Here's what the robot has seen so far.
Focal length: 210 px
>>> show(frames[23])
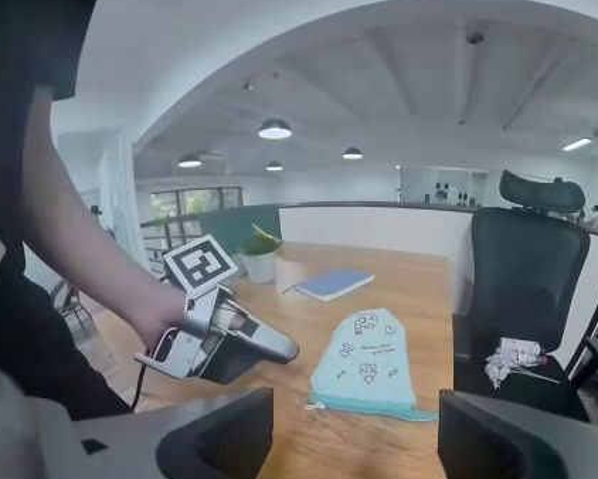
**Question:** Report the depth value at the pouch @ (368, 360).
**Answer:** The camera is 25 centimetres from the pouch @ (368, 360).

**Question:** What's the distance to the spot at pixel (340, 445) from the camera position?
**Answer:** It's about 17 centimetres away.

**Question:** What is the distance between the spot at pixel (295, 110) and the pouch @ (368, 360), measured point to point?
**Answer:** roughly 538 centimetres

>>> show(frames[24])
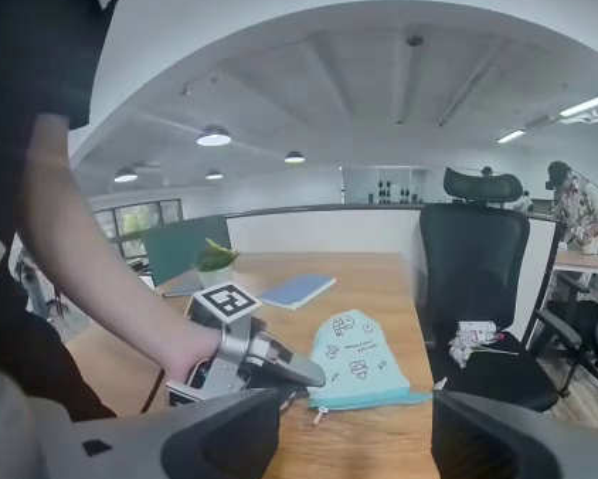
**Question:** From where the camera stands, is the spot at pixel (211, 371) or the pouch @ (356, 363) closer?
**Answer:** The nearer one is the spot at pixel (211, 371).

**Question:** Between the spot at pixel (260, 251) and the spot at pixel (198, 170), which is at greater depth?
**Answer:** The more distant is the spot at pixel (198, 170).

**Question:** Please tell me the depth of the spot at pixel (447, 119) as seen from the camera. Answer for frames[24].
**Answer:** Approximately 425 centimetres.

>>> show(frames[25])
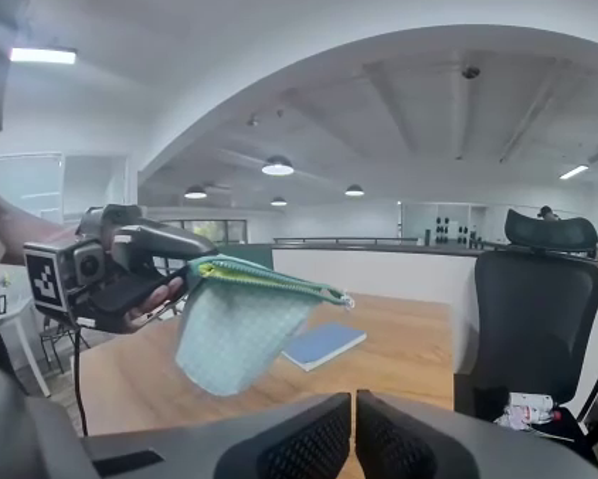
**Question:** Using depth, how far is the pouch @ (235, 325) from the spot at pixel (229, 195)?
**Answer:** roughly 672 centimetres

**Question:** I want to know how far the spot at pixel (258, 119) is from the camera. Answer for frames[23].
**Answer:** 480 centimetres.

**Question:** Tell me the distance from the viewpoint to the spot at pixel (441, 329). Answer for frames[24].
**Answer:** Close to 76 centimetres.

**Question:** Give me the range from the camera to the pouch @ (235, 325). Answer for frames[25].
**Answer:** Roughly 22 centimetres.

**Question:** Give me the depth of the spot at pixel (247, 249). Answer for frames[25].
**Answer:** 136 centimetres.

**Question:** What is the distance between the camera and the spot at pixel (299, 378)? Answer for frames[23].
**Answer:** Roughly 28 centimetres from the viewpoint.

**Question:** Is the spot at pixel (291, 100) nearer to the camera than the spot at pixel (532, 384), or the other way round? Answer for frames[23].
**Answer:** Closer: the spot at pixel (532, 384)

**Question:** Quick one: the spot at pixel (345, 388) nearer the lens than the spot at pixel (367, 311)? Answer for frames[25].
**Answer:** Yes

